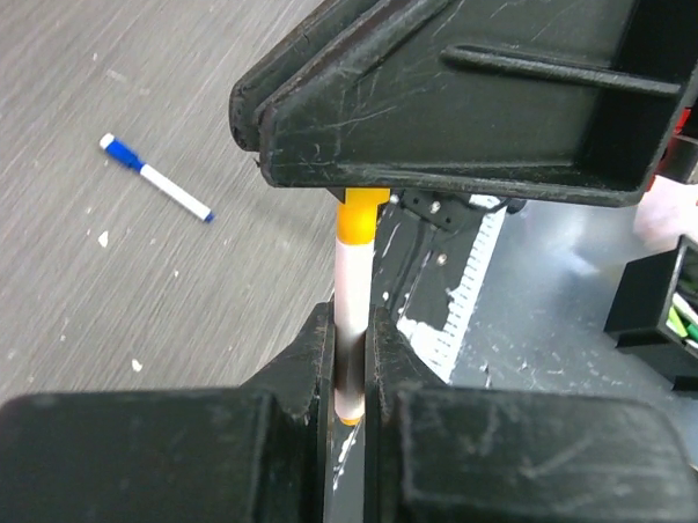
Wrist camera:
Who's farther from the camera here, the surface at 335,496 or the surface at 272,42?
the surface at 272,42
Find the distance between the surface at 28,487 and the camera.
31mm
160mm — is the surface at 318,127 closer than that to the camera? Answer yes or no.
yes
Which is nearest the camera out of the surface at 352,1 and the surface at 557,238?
the surface at 352,1
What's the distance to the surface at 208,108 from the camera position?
427mm
